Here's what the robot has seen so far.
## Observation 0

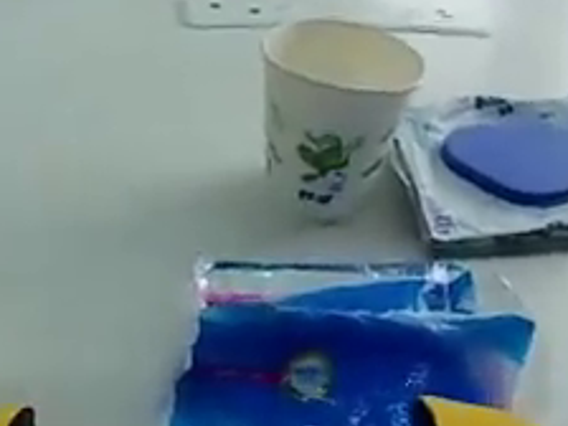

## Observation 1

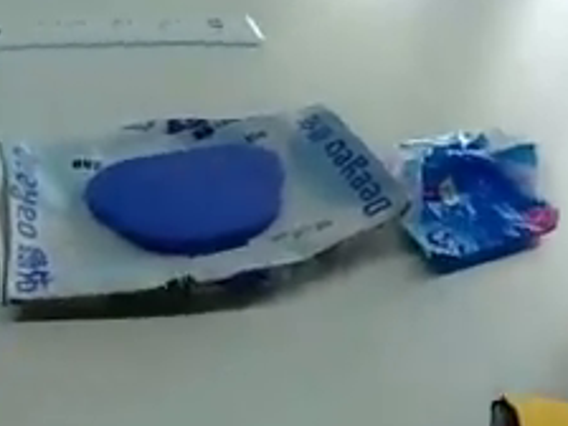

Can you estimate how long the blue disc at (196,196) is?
102 millimeters.

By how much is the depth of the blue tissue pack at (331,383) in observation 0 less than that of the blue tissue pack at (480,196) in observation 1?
150 millimeters.

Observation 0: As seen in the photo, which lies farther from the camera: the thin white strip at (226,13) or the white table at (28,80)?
The thin white strip.

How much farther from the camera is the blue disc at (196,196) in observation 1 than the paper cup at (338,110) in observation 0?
70 millimeters.

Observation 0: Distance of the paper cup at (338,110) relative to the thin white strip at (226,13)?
255 millimeters.

